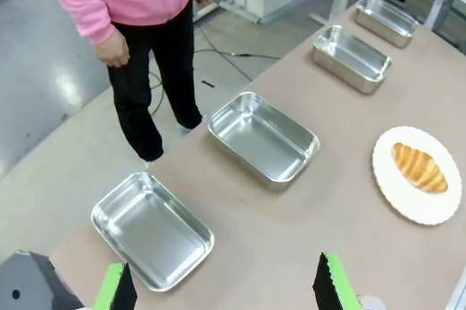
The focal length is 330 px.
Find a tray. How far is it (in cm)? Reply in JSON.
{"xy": [268, 144], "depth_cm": 60.3}
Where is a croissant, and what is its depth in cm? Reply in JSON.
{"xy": [416, 164], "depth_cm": 54.3}
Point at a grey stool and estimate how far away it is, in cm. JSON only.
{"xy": [26, 296], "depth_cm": 92.8}
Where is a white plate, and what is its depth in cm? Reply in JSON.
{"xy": [420, 207], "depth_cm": 52.1}
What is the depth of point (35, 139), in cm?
182.5
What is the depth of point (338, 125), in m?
0.630
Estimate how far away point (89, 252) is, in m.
0.534
